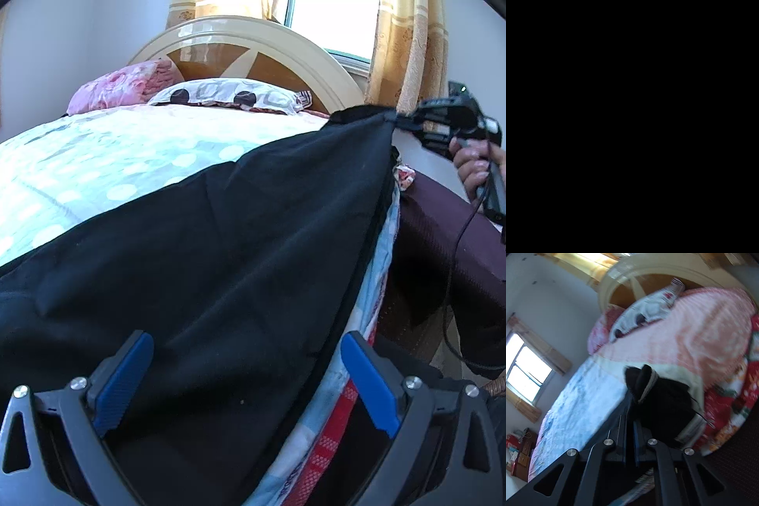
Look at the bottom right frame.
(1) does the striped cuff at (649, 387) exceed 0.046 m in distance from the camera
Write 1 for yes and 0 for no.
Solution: 1
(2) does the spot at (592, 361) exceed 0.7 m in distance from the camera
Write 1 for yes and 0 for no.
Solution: 1
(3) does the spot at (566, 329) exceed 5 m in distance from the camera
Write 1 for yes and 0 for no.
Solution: 0
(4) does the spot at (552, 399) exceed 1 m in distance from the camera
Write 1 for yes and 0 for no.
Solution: 1
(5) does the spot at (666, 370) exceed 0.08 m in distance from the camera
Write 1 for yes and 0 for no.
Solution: 1
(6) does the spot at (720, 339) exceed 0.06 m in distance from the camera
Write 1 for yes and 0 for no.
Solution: 1
